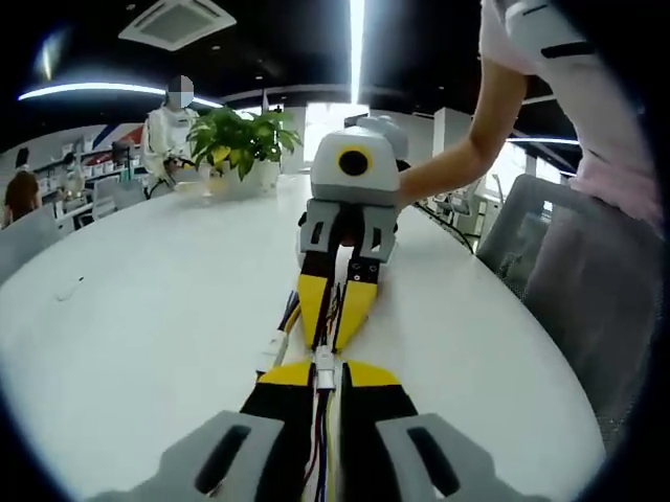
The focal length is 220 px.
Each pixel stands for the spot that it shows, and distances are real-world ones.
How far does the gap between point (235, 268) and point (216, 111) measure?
60.8 cm

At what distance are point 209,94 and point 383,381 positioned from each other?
6.002m

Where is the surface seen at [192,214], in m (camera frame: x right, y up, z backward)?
(-0.360, 0.111, -0.472)

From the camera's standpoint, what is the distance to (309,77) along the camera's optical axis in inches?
133.94

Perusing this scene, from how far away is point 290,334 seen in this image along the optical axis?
0.154 metres

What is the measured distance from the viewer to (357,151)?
0.162 meters

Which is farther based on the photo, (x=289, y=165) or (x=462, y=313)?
(x=289, y=165)

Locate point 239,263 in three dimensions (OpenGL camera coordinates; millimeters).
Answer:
(-115, -6, -251)

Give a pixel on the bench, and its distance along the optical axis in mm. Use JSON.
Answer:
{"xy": [148, 314], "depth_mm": 146}

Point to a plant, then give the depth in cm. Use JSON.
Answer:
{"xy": [239, 141], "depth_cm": 52.7}

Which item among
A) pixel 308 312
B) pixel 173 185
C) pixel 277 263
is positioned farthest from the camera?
pixel 173 185

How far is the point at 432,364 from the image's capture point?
0.130 metres

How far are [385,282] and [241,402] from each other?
180mm

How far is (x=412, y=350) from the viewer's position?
14.3cm

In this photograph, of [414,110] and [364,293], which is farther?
[414,110]

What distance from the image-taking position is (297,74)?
10.709 ft

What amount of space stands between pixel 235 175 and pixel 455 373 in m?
0.690

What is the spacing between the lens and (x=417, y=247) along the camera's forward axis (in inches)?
13.17

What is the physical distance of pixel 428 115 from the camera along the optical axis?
4.235 meters
